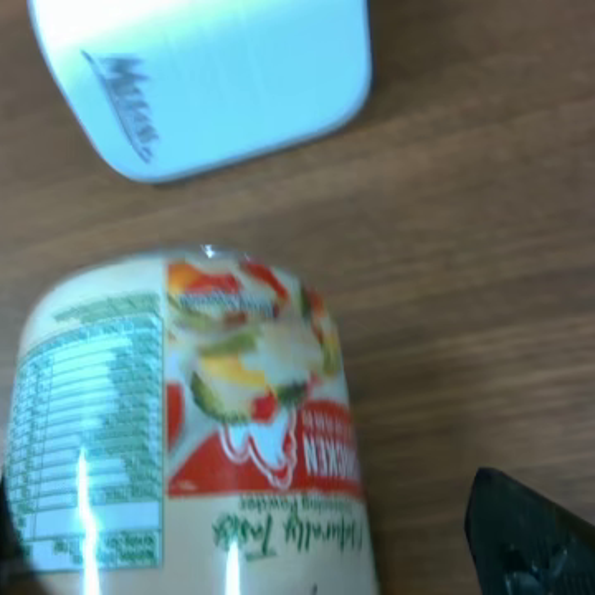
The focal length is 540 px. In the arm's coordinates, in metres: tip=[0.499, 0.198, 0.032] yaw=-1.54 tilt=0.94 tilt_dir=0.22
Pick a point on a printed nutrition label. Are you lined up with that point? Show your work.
Printed nutrition label: pixel (85, 481)
Where the gripper would land, going straight down: (231, 493)
Offset right in the image ≈ -0.014 m
Offset up in the image ≈ -0.003 m
Image right, in the arm's axes = (cos(yaw), sin(yaw)) = (cos(-1.54), sin(-1.54)) = (0.031, -1.000)
Image up, in the arm's axes = (-sin(yaw), cos(yaw)) = (1.000, 0.031)
Move = offset right × image right + offset up × image up = -0.014 × (0.031, -1.000) + (-0.003) × (1.000, 0.031) = (-0.003, 0.014) m
Target = tip + move = (0.499, 0.198) + (-0.003, 0.014) = (0.496, 0.212) m
Distance to move = √((-0.003)² + 0.014²) = 0.014 m
Lined up (within 0.02 m)? 0.014 < 0.02, so yes
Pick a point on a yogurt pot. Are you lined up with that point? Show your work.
Yogurt pot: pixel (184, 490)
Where the gripper would land, going straight down: (231, 493)
Offset right in the image ≈ 0.000 m
Offset up in the image ≈ -0.004 m
Image right, in the arm's axes = (cos(yaw), sin(yaw)) = (cos(-1.54), sin(-1.54)) = (0.031, -1.000)
Image up, in the arm's axes = (-sin(yaw), cos(yaw)) = (1.000, 0.031)
Move = offset right × image right + offset up × image up = 0.000 × (0.031, -1.000) + (-0.004) × (1.000, 0.031) = (-0.004, 0.000) m
Target = tip + move = (0.499, 0.198) + (-0.004, 0.000) = (0.495, 0.198) m
Distance to move = √((-0.004)² + 0.000²) = 0.004 m
Lined up (within 0.02 m)? 0.004 < 0.02, so yes
